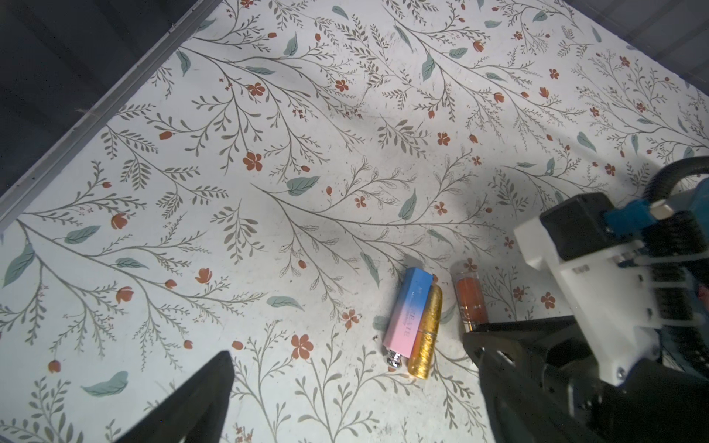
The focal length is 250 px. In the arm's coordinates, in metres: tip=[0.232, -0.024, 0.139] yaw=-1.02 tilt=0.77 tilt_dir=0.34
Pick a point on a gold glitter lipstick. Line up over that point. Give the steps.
Gold glitter lipstick: pixel (424, 345)
Where the gripper would land: (324, 325)
Offset right in the picture ≈ 0.084 m
Offset up in the picture ≈ -0.014 m
Picture right, in the arm's axes = (cos(yaw), sin(yaw)) = (cos(-1.02), sin(-1.02)) = (0.523, -0.852)
Picture up, in the arm's axes = (-sin(yaw), cos(yaw)) = (0.852, 0.523)
Move = offset right * picture right + offset up * picture up = 0.084 * (0.523, -0.852) + (-0.014) * (0.852, 0.523) = (0.032, -0.079) m
New position = tip + move = (0.232, -0.024) + (0.032, -0.079) = (0.264, -0.103) m
Distance to move = sqrt(0.032^2 + (-0.079)^2) = 0.085 m
Already lined up (within 0.02 m)? 0.085 >= 0.02, so no
